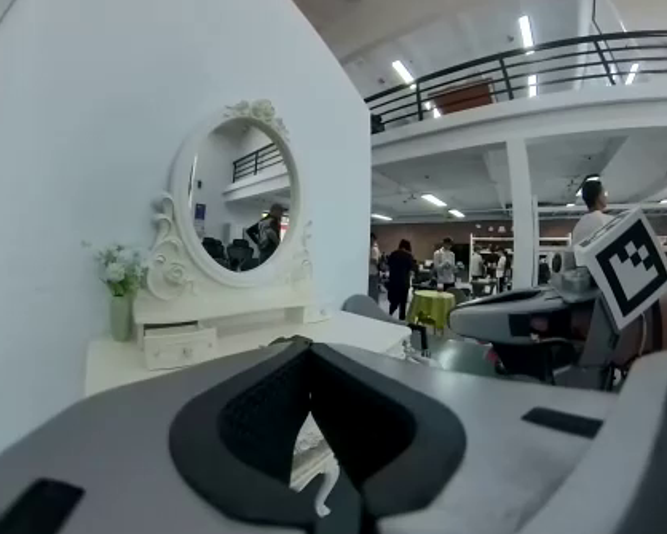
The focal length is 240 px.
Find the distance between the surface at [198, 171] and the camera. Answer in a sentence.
The estimated depth of the surface at [198, 171] from the camera is 0.67 metres.
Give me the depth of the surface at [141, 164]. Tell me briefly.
The scene depth at the surface at [141, 164] is 0.55 metres.
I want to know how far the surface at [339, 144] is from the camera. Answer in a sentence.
The image puts the surface at [339, 144] at a depth of 1.23 metres.
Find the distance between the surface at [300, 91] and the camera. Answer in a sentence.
Along the camera's viewing axis, the surface at [300, 91] is 0.98 metres out.
